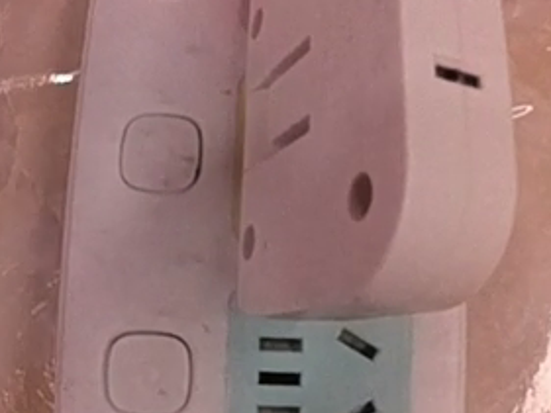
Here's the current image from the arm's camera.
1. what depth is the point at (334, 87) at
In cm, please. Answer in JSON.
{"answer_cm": 9.2}
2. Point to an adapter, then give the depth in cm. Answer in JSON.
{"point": [373, 89], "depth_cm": 8.4}
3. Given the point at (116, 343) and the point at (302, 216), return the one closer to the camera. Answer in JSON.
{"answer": "point at (302, 216)"}
